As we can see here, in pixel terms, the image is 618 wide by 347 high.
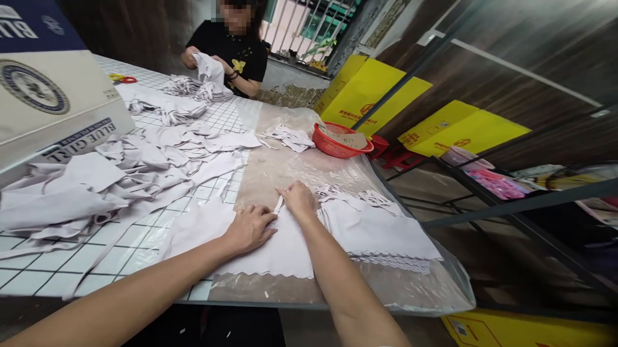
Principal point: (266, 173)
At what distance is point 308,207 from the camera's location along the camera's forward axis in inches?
14.50

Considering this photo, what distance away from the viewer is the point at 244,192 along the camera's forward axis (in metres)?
0.42

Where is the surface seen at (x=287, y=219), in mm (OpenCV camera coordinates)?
(54, 156, 396)

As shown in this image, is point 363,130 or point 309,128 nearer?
point 309,128

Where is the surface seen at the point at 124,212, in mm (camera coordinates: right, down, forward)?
(-279, 100, 300)

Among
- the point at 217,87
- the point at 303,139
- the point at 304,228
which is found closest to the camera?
the point at 304,228

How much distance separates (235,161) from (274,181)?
0.502 ft

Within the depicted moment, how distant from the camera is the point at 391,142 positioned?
2.23m

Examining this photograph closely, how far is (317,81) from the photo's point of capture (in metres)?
1.61

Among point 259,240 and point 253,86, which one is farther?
point 253,86

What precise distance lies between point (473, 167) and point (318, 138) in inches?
53.51

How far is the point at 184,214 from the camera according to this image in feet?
1.08

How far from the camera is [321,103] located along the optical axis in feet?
5.41

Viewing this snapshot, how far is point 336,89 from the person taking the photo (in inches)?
55.60

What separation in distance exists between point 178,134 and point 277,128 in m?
0.45

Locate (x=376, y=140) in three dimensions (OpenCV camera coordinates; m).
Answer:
(1.298, -0.533, 1.826)

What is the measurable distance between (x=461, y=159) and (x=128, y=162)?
75.28 inches

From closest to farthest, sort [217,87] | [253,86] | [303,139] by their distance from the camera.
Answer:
[303,139] → [217,87] → [253,86]

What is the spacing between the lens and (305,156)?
64.9cm

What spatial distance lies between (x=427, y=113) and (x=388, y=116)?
705mm

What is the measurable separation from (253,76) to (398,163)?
254.2 cm

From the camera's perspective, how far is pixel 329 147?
2.369ft

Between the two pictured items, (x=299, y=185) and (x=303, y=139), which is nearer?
(x=299, y=185)
